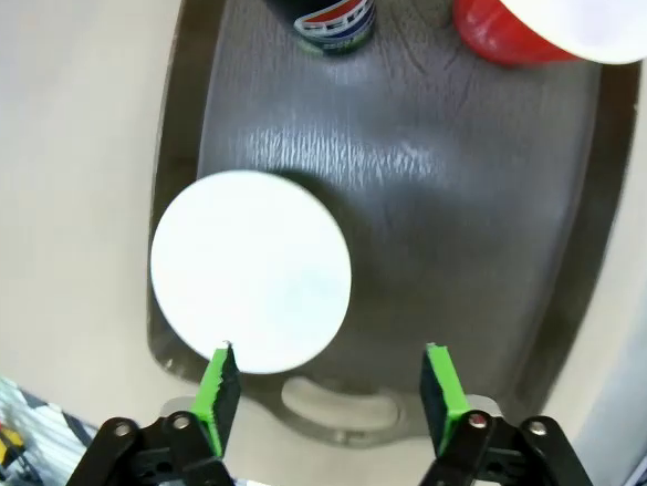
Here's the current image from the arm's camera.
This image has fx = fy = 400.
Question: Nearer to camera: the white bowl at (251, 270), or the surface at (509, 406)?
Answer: white bowl at (251, 270)

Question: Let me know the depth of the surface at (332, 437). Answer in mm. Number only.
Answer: 253

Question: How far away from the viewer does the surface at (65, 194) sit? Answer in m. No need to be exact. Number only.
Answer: 0.28

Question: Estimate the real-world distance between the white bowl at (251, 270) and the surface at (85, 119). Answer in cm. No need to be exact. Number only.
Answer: 19

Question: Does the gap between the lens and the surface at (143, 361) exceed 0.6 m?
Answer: No

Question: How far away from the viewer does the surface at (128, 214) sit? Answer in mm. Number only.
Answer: 272

